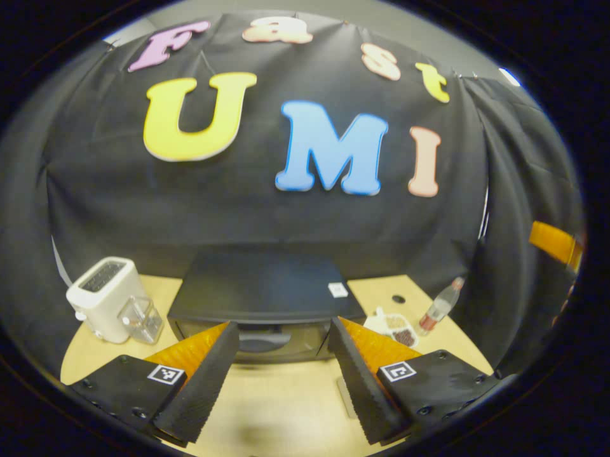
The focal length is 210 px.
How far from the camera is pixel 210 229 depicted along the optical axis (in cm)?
53.1

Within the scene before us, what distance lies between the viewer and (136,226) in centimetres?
46.7

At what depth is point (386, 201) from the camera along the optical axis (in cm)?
61.5

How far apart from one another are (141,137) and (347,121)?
1.874 feet

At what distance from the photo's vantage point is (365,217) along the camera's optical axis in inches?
24.48

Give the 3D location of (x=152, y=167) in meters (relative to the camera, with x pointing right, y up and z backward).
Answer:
(-0.408, 0.195, -0.417)

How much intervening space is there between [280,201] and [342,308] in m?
0.360

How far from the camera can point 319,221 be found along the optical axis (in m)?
0.593

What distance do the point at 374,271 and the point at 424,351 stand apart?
41.3 cm

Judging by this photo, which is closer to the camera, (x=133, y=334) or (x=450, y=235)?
(x=133, y=334)

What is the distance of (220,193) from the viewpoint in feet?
1.647

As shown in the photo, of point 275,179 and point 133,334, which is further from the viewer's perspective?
point 275,179

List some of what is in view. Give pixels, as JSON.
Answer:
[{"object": "pale wooden bench", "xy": [279, 412]}, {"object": "electric oven", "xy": [260, 304]}]

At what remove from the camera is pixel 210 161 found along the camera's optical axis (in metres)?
0.458

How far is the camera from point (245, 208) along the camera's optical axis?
53.3cm

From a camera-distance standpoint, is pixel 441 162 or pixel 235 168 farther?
pixel 441 162

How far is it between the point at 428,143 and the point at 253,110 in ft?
1.899

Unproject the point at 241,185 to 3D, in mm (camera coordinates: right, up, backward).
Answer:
(-167, 131, -508)
